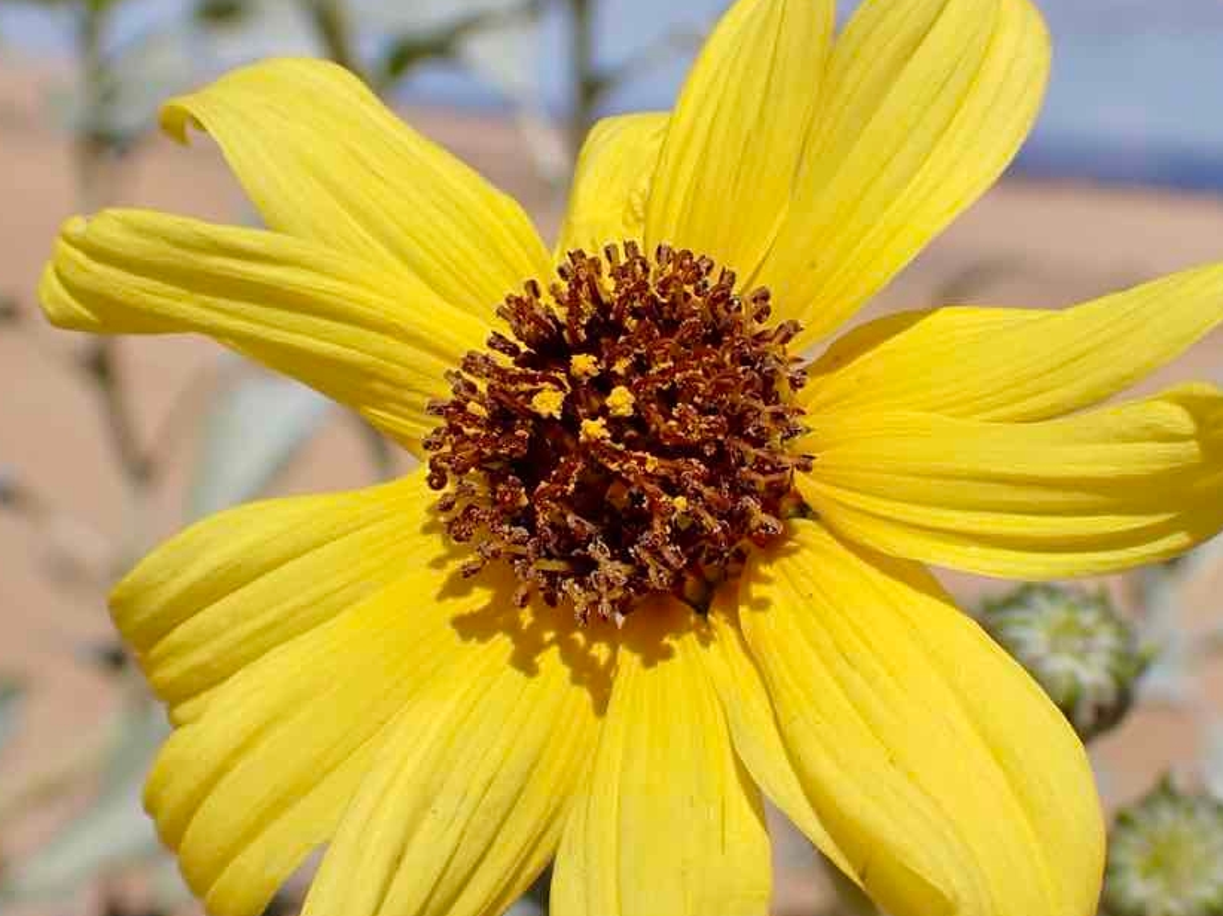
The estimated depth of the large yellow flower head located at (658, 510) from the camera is 13.8 cm.
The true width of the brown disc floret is 1.8 cm.
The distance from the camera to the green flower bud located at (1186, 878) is 14.7 cm.
